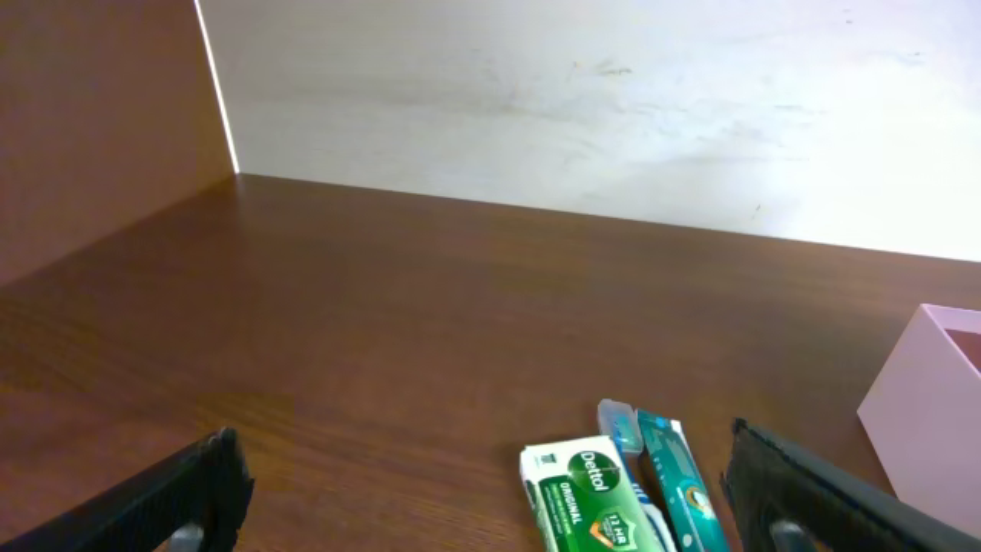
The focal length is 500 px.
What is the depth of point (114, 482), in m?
0.289
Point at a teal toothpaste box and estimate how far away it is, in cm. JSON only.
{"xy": [696, 526], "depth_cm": 24.7}
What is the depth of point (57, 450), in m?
0.308
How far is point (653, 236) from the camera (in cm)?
57.8
